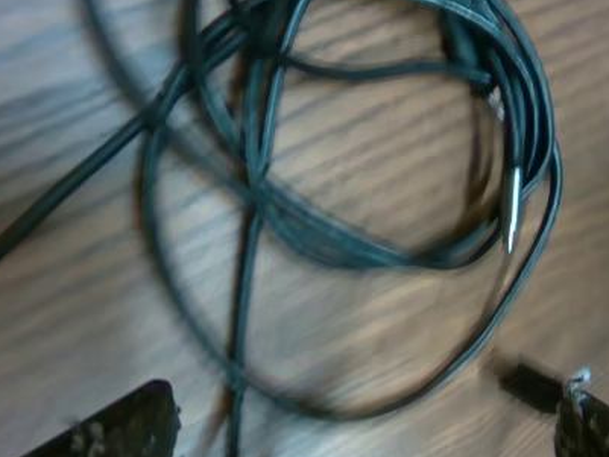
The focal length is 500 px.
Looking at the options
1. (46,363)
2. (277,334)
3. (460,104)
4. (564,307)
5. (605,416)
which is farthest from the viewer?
(564,307)

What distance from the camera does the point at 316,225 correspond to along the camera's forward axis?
0.170 metres

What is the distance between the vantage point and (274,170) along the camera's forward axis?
16.4cm

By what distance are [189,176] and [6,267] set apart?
0.172 ft

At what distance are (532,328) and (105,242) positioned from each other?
0.577 ft

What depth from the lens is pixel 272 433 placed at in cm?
16.9

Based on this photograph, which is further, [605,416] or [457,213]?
[457,213]

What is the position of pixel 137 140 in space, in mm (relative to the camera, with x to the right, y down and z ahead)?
(-47, -25, 150)

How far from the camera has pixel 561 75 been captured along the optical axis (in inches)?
8.28

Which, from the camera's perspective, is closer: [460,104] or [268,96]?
[268,96]

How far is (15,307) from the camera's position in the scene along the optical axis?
0.462ft

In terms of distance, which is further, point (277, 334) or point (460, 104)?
point (460, 104)

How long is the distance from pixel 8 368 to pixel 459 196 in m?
0.157

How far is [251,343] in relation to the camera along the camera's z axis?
165 mm

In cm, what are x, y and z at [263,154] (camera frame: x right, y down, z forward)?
(-1.2, -2.4, 16.1)

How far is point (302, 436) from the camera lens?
173 millimetres

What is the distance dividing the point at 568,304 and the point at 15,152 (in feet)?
0.729

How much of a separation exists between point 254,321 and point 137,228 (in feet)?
0.151

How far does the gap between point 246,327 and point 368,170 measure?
0.068 meters

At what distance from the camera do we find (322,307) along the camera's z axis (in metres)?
0.173

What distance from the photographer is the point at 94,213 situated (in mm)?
146

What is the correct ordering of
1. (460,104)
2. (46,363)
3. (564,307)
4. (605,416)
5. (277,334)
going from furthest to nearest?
(564,307) → (460,104) → (277,334) → (46,363) → (605,416)

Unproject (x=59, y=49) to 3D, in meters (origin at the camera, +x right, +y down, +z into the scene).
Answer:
(-0.064, -0.048, 0.142)
